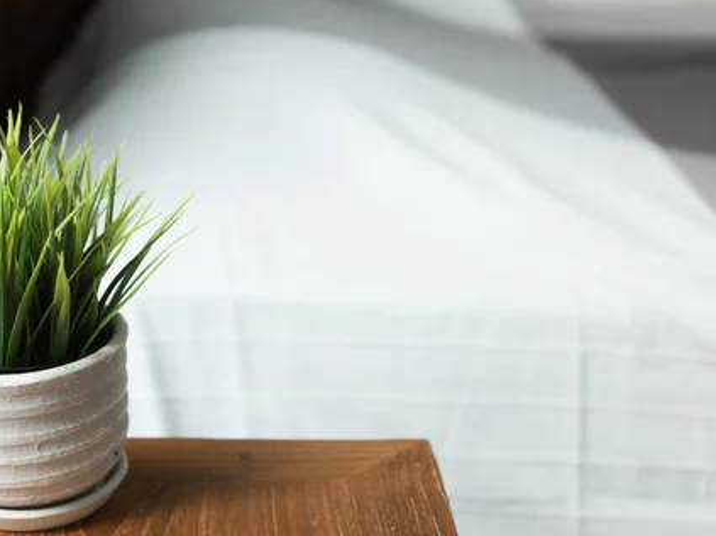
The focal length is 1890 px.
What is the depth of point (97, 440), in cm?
98.6
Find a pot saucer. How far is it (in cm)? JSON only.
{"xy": [38, 513], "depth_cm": 98.6}
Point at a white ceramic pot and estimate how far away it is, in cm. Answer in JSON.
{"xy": [22, 426], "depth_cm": 96.3}
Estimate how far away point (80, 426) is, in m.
0.975
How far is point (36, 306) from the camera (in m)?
0.988
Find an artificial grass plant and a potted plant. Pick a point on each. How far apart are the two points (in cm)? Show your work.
Artificial grass plant: pixel (22, 247), depth ≈ 97.8 cm
Potted plant: pixel (22, 323), depth ≈ 98.1 cm
Gap in the image plane ≈ 4.0 cm
Depth gap = 98.1 − 97.8 = 0.3 cm
Total distance = √(gap in the image plane² + depth gap²) = √(4.0² + 0.3²) = 4.0 cm
